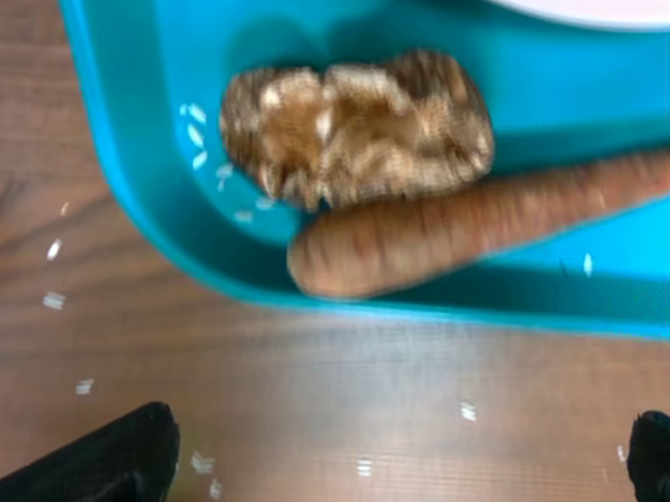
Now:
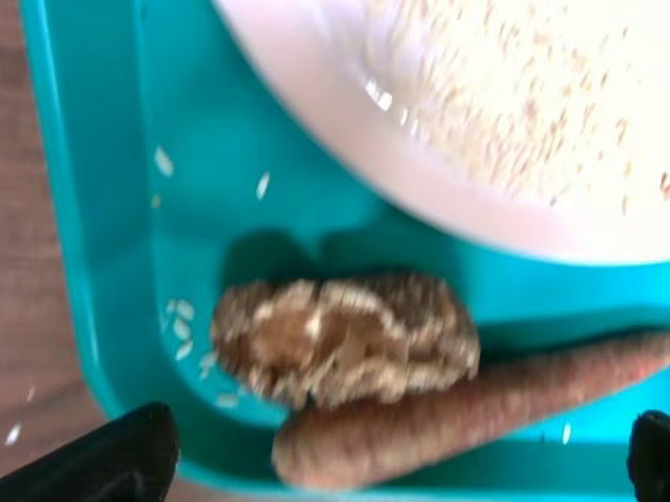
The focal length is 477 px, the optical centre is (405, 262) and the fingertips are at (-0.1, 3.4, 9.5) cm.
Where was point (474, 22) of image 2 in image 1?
out of view
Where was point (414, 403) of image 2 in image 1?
[425, 201]
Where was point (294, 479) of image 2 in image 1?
[307, 277]
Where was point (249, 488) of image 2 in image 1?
[269, 297]
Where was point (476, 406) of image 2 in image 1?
[488, 205]
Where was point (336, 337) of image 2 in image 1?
[346, 127]
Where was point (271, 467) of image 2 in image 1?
[288, 276]
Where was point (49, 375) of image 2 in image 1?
[79, 189]
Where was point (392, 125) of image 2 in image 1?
out of view
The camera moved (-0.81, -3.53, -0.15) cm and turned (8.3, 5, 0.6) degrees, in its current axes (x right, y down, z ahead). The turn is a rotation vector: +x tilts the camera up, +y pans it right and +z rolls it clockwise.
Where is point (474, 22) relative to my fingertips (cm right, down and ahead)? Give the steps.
In image 1: out of view, so can't triangulate
Depth by eye ≈ 10.6 cm
Right of the camera = (x - centre x) · depth / focal length = (474 - 405) · 10.6 / 477 = 1.5 cm
Down from the camera = (y - centre y) · depth / focal length = (22 - 262) · 10.6 / 477 = -5.3 cm
Offset = (right, down, depth) - fingertips = (1.5, -5.3, 10.6) - (-0.1, 3.4, 9.5) = (1.6, -8.7, 1.1) cm
Is that point where the fingertips would close? no
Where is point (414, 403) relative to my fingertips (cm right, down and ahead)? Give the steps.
In image 1: (425, 201)
Lens distortion: small
Corrected for the turn = (425, 201) rotated by (-8.3, -5, -0.6) degrees = (383, 270)
Parallax in y = 270 - 403 = -133 px
Pixels from centre = 270 - 262 = 8 px
Depth = (focal length · move down - pixels from centre · move ahead) / parallax = (477 · (-3.53) - 8 · (-0.15)) / (-133) = (-1683.81 - (-1.2)) / (-133) = -1682.61 / (-133) = 12.7 cm
Right of the camera = (x - centre x) · depth / focal length = (414 - 405) · 12.7 / 477 = 0.2 cm
Down from the camera = (y - centre y) · depth / focal length = (403 - 262) · 12.7 / 477 = 3.8 cm
Offset = (right, down, depth) - fingertips = (0.2, 3.8, 12.7) - (-0.1, 3.4, 9.5) = (0.3, 0.4, 3.2) cm
Is that point where the fingertips would close? no
